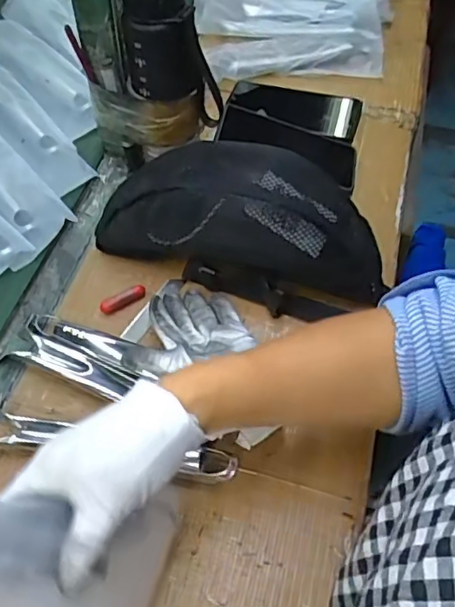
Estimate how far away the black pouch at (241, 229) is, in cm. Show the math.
Opposite edges: (95, 231), (388, 289)
Actual span ≈ 29.9 cm
Span in the image = √((388 - 95)² + (289 - 231)²) = 299 px
Focal length ≈ 560 px
Depth = focal length · actual span / span in the image = 560 · 29.9 / 299 = 56.0 cm
